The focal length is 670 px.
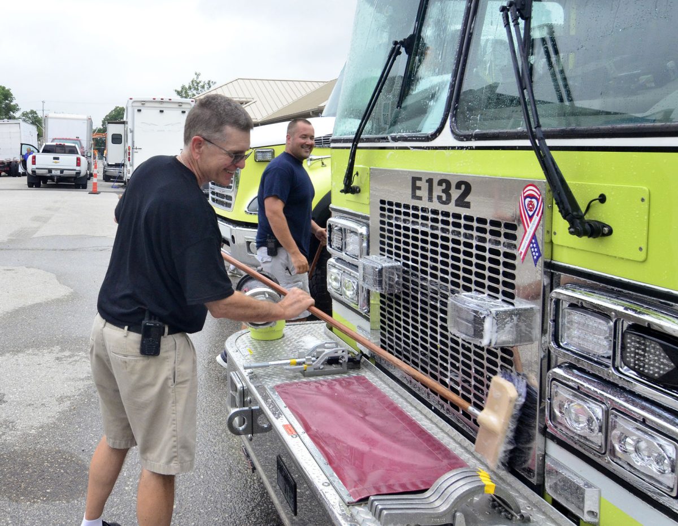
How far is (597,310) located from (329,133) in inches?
207

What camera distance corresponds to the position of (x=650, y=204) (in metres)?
1.60

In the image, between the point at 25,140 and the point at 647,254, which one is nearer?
the point at 647,254

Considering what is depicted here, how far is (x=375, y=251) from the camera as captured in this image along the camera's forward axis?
2.99 metres

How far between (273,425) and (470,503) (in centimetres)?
89

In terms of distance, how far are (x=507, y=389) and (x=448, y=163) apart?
871 millimetres

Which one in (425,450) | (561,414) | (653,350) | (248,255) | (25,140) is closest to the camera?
(653,350)

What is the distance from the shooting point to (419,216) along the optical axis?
8.46ft

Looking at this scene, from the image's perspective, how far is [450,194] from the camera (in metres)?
2.38

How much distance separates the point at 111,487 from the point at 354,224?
1595 millimetres

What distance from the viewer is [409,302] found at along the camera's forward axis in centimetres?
274

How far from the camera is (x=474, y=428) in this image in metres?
2.39

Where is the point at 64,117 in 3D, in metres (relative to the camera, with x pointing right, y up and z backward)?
(-15.50, 8.22, -37.94)

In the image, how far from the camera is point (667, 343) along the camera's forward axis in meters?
1.53

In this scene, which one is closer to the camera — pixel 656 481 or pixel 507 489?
pixel 656 481

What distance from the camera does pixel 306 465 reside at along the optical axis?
2291 mm

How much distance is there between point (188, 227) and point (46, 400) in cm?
298

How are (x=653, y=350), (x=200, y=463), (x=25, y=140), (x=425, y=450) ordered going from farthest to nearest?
(x=25, y=140), (x=200, y=463), (x=425, y=450), (x=653, y=350)

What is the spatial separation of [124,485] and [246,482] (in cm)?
66

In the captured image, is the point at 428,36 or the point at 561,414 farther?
the point at 428,36

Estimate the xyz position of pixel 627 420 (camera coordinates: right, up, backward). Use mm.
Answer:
(710, -387, -1653)

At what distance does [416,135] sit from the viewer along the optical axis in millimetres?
2697

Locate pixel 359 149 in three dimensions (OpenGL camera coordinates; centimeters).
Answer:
(10, 53, -314)
